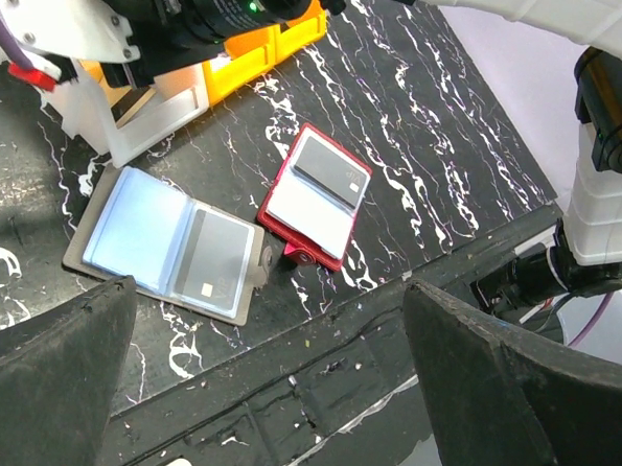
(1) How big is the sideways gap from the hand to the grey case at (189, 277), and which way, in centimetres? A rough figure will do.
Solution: 7 centimetres to the left, approximately.
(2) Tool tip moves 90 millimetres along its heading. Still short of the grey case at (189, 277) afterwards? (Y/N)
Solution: Y
